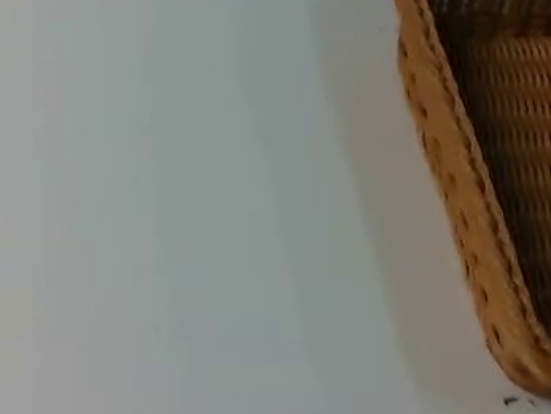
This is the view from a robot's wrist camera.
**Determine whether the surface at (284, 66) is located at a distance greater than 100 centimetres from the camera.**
No.

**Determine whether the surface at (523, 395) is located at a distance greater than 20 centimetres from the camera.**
Yes.

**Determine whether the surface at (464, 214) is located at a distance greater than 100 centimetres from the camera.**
No.

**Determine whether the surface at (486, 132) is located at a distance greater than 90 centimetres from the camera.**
No.

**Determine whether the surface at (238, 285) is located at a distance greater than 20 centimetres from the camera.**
Yes.

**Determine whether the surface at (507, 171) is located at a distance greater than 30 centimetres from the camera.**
Yes.

